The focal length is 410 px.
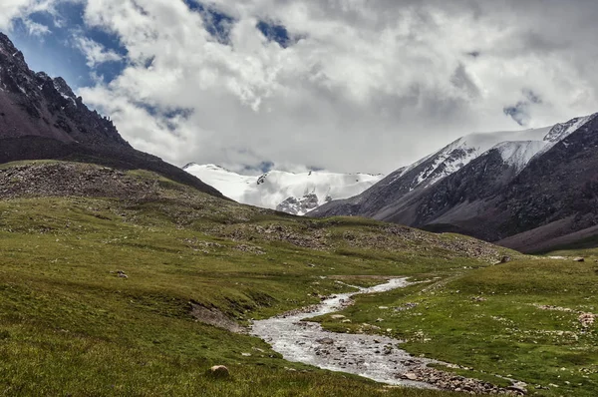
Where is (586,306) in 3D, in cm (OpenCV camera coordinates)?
(3850, 1448, 5491)

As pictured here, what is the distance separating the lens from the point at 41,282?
149 feet

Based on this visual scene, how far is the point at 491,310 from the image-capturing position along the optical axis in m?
58.4

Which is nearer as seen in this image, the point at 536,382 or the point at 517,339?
the point at 536,382

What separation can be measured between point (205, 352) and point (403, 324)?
33.3 metres

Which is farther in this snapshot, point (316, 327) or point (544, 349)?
point (316, 327)

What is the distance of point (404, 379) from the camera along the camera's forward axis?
105 feet

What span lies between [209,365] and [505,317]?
145 ft

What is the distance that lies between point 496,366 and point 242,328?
31004mm

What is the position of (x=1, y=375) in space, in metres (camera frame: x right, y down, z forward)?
(-10.96, 6.52, 15.11)

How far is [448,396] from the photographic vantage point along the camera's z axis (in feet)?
75.2

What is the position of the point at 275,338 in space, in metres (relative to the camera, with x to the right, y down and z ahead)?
(-2.78, 16.65, 48.75)

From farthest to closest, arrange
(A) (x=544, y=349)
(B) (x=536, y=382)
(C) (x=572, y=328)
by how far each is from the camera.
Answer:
(C) (x=572, y=328)
(A) (x=544, y=349)
(B) (x=536, y=382)

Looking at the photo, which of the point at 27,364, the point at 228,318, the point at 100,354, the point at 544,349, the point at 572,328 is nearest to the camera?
the point at 27,364

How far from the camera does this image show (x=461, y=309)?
201 ft

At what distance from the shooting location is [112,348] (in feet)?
76.2

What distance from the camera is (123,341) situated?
3139 cm

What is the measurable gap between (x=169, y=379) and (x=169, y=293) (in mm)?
39722

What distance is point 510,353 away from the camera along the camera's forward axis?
3862 cm

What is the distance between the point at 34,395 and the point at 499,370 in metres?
33.4

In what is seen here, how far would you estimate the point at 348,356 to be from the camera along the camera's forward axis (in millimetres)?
40156

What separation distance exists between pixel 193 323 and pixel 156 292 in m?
12.3
